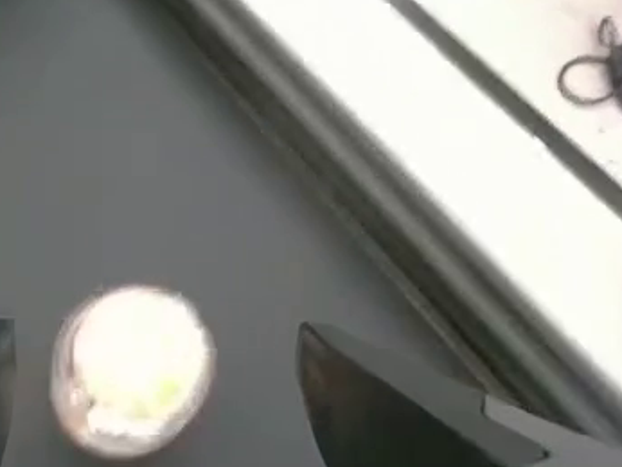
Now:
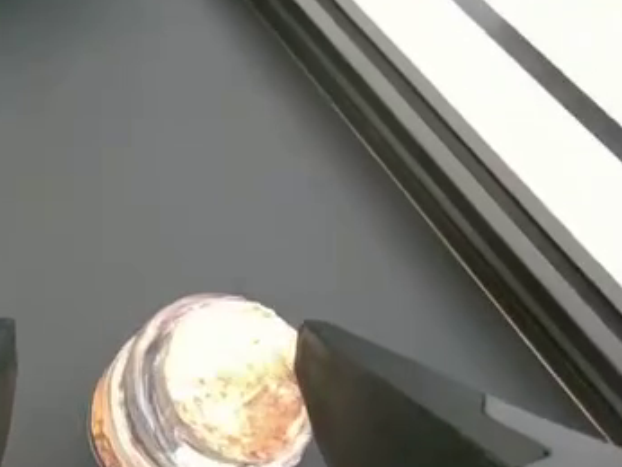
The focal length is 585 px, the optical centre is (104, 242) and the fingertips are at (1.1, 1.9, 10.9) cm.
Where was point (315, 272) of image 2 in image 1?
[237, 257]
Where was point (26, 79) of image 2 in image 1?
out of view
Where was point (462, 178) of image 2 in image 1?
[360, 171]
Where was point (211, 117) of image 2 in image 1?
[133, 116]
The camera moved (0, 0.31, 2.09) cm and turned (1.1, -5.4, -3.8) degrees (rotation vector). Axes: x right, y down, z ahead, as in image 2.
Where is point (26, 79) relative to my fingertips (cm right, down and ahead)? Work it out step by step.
In image 1: out of view, so can't triangulate
Depth ≈ 20.7 cm
Right of the camera = (x - centre x) * depth / focal length = (26 - 104) * 20.7 / 585 = -2.8 cm
Down from the camera = (y - centre y) * depth / focal length = (79 - 242) * 20.7 / 585 = -5.8 cm
From the fingertips = (right, down, depth) - fingertips = (-2.8, -5.8, 20.7) - (1.1, 1.9, 10.9) = (-3.9, -7.7, 9.8) cm
If I closed now, would that point be between the fingertips? no
